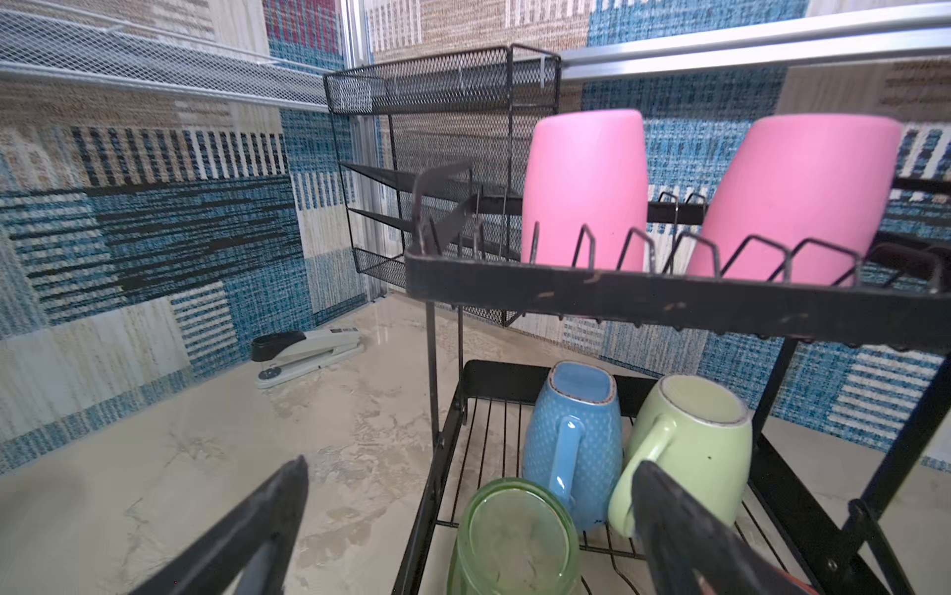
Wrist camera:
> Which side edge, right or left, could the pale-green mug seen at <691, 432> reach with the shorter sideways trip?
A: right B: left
A
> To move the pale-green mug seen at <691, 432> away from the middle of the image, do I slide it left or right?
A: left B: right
B
